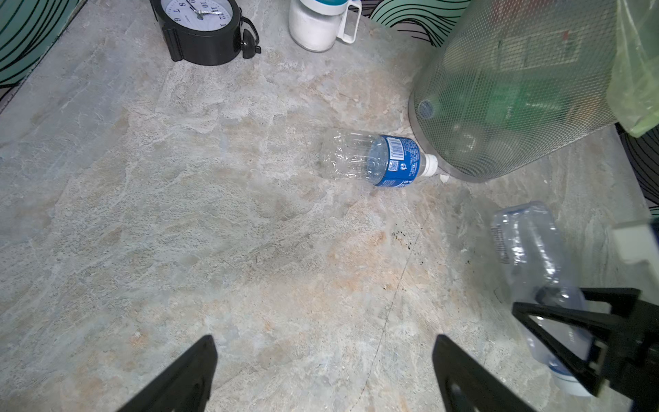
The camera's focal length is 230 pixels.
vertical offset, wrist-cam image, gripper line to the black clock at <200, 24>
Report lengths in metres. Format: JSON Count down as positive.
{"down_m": -0.157}
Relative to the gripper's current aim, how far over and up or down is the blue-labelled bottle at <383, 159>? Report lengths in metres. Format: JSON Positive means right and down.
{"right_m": 0.076, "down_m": -0.012}
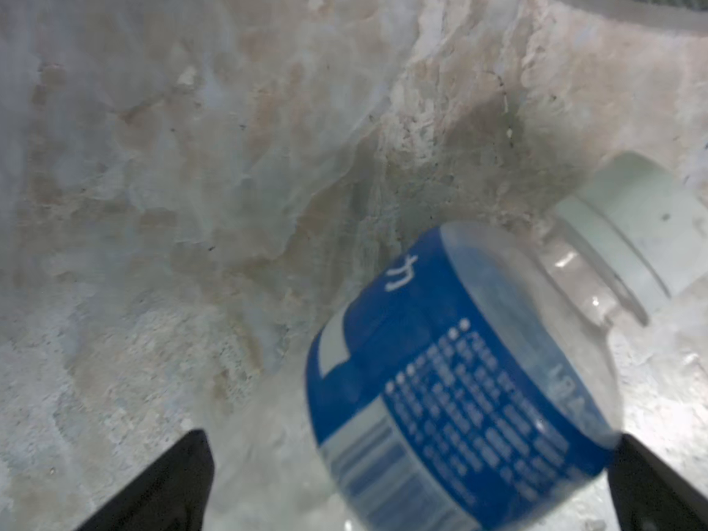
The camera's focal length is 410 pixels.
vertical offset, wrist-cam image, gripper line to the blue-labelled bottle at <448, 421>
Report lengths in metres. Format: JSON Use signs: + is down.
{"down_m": -0.023}
